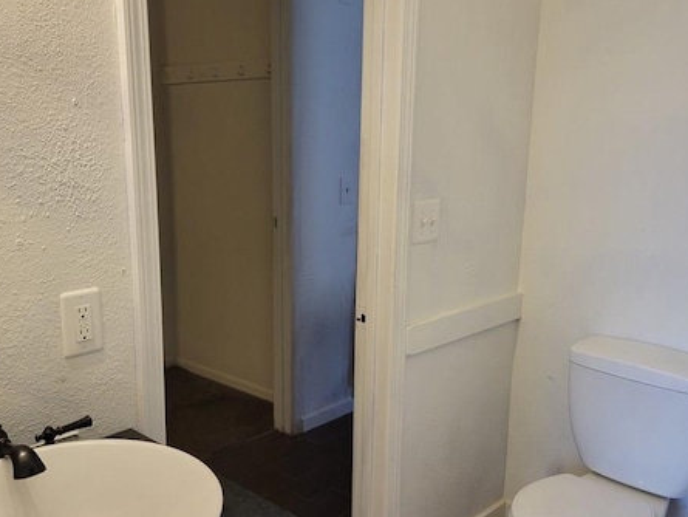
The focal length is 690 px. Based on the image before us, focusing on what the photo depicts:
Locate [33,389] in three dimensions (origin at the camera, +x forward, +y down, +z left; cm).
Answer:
(123, 24, 57)

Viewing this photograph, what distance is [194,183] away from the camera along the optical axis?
366 centimetres

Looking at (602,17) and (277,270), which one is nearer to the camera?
(602,17)

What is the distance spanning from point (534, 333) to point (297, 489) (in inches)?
44.1

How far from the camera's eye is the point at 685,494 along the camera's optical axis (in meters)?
1.95

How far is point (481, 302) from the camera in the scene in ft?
7.31

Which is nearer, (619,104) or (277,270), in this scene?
(619,104)

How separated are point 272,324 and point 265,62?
47.7 inches

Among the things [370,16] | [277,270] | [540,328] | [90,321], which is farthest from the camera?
[277,270]

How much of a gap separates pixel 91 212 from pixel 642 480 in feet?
5.42

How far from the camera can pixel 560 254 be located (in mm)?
2293

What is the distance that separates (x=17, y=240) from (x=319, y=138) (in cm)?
198

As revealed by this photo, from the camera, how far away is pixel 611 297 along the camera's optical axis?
2.20 meters

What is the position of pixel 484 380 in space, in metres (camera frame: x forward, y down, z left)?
(2.31, 0.41, -0.47)

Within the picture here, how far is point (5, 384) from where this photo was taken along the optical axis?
47.0 inches

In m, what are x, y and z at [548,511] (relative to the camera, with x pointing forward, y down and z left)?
(1.84, 0.68, -0.55)

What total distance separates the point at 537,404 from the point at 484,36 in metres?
1.23

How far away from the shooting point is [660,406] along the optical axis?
192 centimetres

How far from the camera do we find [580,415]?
6.84 ft

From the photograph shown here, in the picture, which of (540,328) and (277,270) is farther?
(277,270)

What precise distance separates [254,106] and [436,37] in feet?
4.99

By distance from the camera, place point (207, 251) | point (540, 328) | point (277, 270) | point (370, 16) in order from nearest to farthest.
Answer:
point (370, 16) → point (540, 328) → point (277, 270) → point (207, 251)

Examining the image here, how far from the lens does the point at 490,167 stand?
217cm
